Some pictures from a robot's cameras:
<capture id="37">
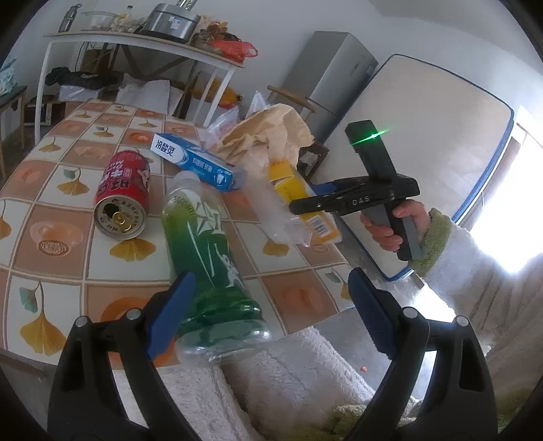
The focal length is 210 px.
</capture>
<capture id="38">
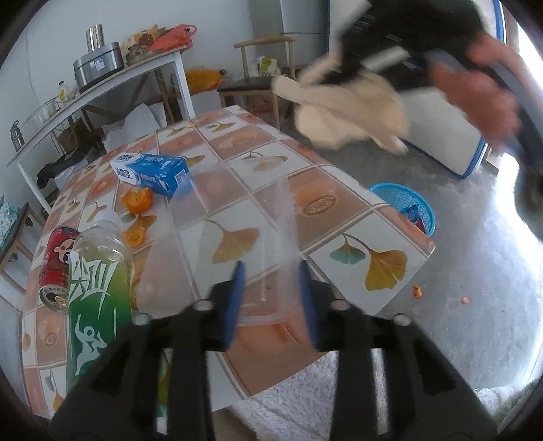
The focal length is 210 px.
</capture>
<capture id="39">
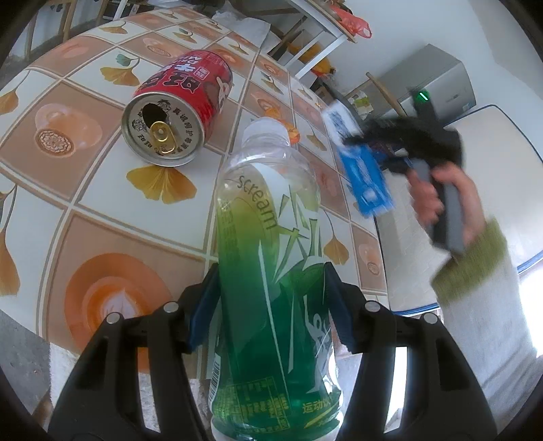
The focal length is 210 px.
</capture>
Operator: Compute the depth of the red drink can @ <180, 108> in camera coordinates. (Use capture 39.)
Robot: around 0.096 m
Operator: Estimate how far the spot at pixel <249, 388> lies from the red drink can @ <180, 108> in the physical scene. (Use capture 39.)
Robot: around 0.143 m
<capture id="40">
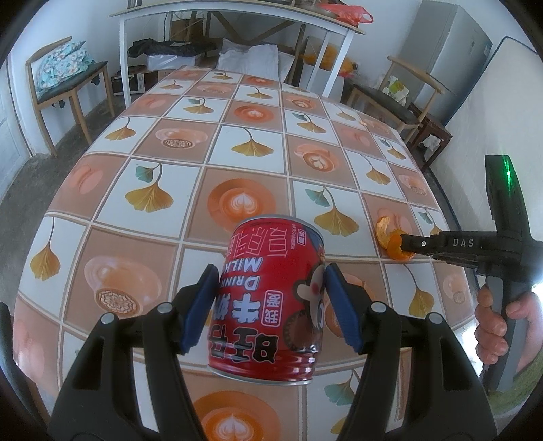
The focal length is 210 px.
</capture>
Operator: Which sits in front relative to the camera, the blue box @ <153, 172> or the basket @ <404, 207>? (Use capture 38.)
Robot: the blue box
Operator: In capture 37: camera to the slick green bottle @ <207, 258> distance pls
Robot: around 0.148 m
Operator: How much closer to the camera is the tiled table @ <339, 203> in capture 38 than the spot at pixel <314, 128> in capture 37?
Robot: 1.878 m
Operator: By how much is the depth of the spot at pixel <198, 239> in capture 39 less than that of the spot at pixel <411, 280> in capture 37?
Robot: 1.463 m
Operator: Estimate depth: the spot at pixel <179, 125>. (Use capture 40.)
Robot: around 0.261 m
